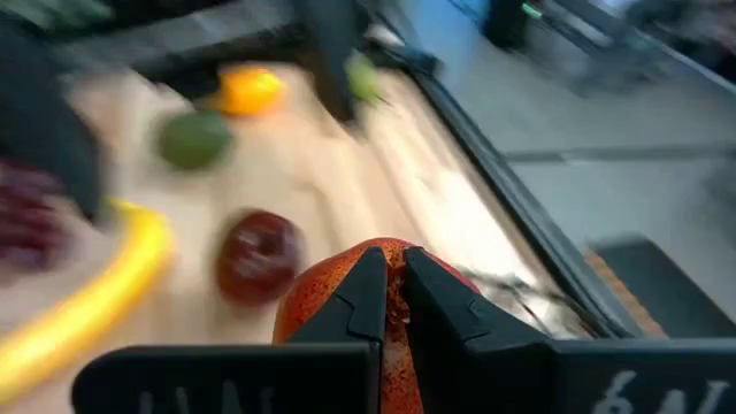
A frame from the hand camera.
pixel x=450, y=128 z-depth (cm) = 60
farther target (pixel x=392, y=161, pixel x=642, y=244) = pixel x=642, y=244
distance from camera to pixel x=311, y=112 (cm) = 55
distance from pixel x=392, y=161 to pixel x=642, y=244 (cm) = 186
